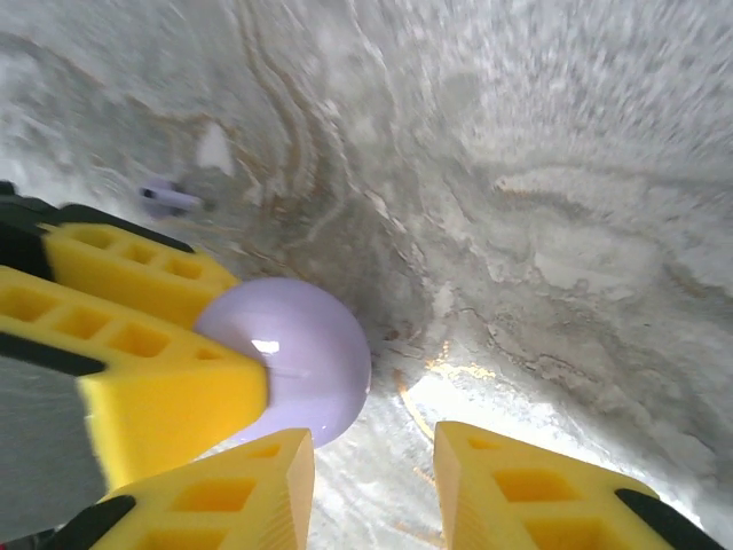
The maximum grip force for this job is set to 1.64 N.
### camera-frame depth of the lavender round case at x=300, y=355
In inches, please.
approximately 4.3 inches

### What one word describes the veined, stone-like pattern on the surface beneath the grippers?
Marbled

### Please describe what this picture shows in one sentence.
A yellow gripper on the left holds a smooth, rounded lavender object above a grey, veined surface, with a small purple item lying nearby and another pair of yellow gripper fingers visible at the bottom edge.

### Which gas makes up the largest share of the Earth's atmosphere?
Nitrogen

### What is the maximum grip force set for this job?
1.64 N

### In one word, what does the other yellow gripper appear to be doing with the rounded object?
Holding

